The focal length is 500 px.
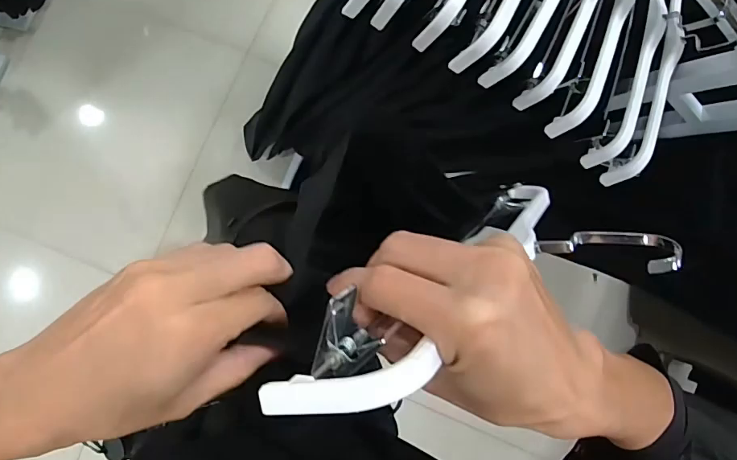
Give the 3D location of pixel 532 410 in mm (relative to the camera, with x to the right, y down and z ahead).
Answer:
(78, 74, 204)

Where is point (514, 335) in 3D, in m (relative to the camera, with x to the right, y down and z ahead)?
(0.059, 0.038, 0.186)

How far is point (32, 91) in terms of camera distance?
127.4 cm

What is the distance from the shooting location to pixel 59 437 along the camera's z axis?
0.177m

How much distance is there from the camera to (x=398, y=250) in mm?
222

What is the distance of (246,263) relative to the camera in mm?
210

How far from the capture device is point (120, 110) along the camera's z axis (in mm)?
1367

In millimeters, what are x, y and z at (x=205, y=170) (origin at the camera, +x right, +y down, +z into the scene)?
(-467, -186, 1397)

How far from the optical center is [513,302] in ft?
0.610

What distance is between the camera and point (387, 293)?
205 millimetres

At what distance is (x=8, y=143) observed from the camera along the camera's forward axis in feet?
4.083

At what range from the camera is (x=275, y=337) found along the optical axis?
0.259 m
